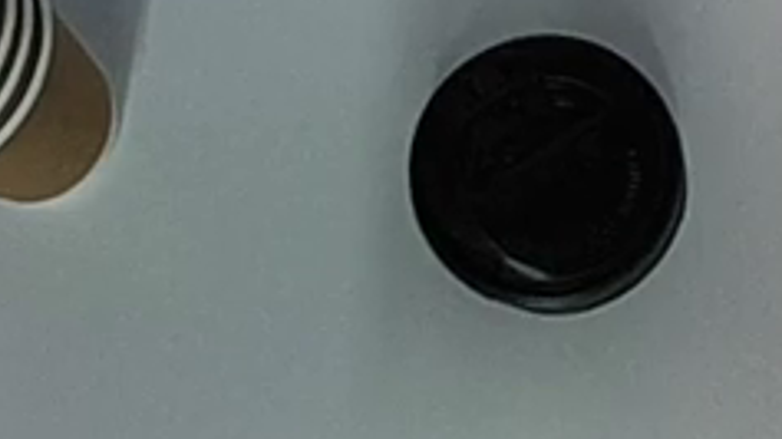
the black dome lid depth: 360 mm
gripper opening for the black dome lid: 89 mm
